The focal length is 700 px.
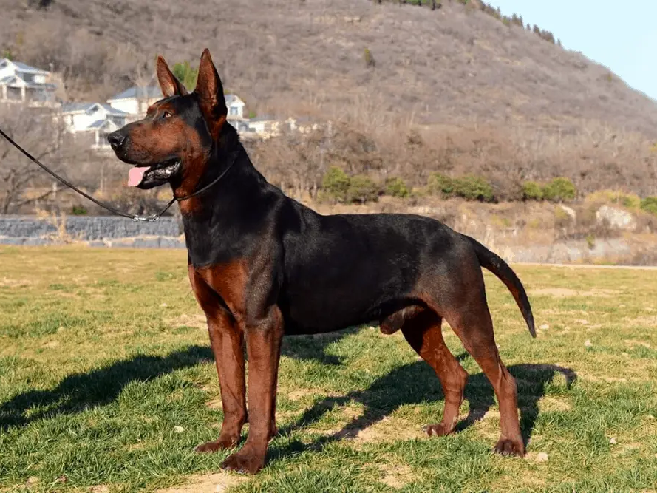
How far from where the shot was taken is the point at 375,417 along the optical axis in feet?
19.4

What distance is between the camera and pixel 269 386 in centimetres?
450

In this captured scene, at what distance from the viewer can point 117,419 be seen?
18.0 feet

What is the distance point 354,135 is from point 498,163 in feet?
40.8

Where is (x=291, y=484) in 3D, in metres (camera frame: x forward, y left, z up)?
(4.26, 0.22, -1.45)

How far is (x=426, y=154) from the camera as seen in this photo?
59586mm

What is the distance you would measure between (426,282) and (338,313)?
0.67 metres

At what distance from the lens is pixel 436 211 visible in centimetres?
4494

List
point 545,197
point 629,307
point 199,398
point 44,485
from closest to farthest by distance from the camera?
1. point 44,485
2. point 199,398
3. point 629,307
4. point 545,197

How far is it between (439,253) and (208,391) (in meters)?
2.76

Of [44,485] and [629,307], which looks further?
[629,307]

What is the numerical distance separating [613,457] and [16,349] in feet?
21.3

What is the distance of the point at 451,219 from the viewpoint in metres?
42.2

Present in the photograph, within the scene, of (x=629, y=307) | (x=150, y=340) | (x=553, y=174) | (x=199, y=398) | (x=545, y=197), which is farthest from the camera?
(x=553, y=174)

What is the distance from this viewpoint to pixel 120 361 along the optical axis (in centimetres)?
749

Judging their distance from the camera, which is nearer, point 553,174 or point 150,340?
point 150,340

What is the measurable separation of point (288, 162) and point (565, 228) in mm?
20729

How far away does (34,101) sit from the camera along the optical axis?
60.3m

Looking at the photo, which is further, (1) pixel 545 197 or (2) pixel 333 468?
(1) pixel 545 197

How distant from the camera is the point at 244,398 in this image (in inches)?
198

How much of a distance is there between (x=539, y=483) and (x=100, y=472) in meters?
2.82

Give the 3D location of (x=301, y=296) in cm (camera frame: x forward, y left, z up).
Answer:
(472, 18, -33)

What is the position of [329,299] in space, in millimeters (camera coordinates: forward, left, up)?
(4801, -5, -365)
